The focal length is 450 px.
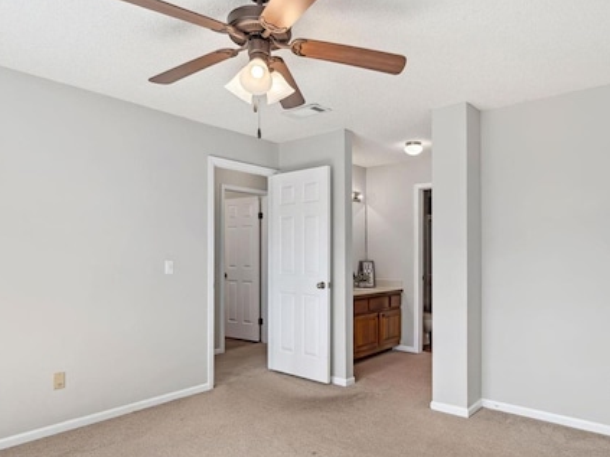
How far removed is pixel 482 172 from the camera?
11.6 ft

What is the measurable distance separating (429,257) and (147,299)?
3926 millimetres

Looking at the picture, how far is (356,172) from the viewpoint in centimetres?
605

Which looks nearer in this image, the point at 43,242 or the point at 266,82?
the point at 266,82

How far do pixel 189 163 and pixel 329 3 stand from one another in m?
2.18

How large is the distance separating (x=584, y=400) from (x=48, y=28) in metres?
3.98

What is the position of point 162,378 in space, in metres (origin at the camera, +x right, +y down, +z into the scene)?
(-1.16, 1.23, 3.69)

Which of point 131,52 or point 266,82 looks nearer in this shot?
point 266,82

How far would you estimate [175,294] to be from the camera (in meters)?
3.83

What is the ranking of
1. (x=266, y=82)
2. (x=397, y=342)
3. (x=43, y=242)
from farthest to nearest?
(x=397, y=342), (x=43, y=242), (x=266, y=82)

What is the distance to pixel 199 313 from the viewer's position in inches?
157

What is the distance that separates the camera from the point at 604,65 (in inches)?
106

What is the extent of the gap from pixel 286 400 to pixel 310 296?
1.00 m

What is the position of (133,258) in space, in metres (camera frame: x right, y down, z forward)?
(-1.31, 0.25, 3.58)

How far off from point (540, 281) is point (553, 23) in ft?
5.79

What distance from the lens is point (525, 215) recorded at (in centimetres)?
328

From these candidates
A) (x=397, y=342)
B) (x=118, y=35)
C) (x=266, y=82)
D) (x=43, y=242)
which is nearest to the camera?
(x=266, y=82)

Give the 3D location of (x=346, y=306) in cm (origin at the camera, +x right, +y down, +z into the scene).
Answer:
(40, 73, 412)

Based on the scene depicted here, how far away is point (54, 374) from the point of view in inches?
123

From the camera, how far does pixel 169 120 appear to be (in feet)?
12.7

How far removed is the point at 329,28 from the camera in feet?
7.80

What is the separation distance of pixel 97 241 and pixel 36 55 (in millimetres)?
1227
